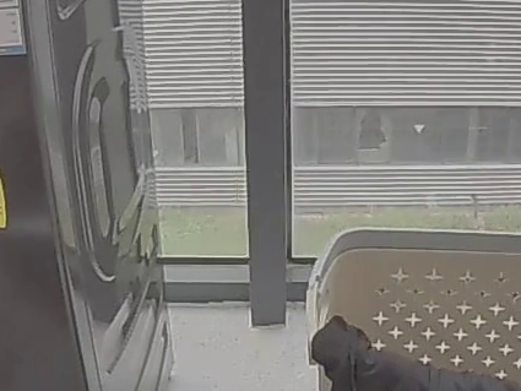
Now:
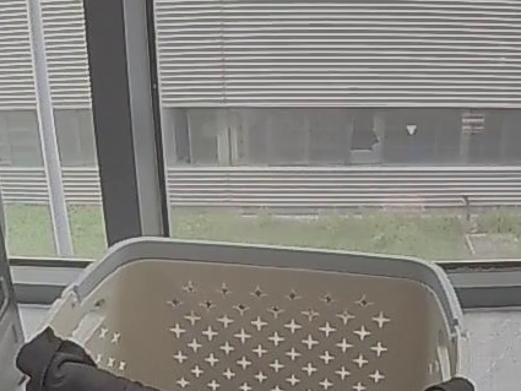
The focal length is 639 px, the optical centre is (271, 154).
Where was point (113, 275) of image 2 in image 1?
[332, 265]
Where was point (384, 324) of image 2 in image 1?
out of view
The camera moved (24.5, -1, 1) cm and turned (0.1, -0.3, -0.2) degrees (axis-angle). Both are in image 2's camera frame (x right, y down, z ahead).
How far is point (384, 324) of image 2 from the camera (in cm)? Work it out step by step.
Same point in image 1: out of view, so can't triangulate
Estimated depth ≈ 68.7 cm
